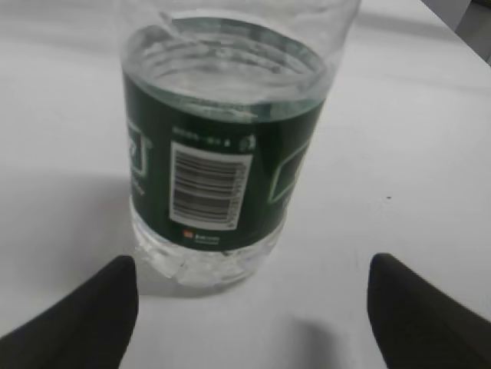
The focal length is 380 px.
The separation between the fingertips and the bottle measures 0.049 metres.
